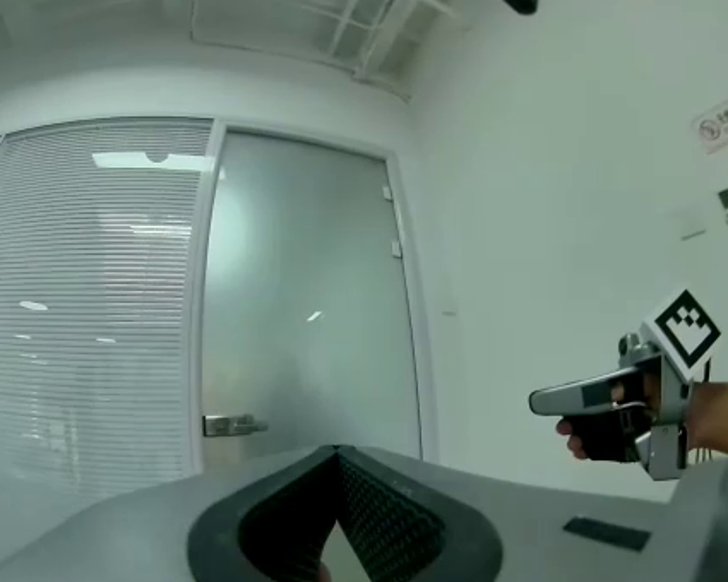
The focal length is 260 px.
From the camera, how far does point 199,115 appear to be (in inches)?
36.97

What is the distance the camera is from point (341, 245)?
1.105 meters

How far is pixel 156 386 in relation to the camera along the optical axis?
606 millimetres

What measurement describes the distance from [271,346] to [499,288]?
36.72 inches

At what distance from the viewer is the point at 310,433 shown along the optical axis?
2.678ft

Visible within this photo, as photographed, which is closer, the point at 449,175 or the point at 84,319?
the point at 84,319

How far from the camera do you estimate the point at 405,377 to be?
41.76 inches

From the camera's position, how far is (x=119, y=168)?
0.721 meters

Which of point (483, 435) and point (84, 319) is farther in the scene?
point (483, 435)

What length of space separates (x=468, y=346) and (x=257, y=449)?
0.966m

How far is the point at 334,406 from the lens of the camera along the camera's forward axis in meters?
0.887

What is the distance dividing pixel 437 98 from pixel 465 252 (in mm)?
1040

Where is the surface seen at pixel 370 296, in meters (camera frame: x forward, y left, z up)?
(1.096, -0.030, -0.025)

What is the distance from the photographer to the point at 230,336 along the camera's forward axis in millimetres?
793

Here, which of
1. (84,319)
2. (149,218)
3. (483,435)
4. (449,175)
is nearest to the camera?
(84,319)

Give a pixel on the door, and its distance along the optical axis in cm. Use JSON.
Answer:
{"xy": [309, 300], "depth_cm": 96.4}

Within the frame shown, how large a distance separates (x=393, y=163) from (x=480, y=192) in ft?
1.637

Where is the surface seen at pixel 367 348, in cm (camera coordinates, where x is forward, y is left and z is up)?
(101.8, -1.6, -22.8)
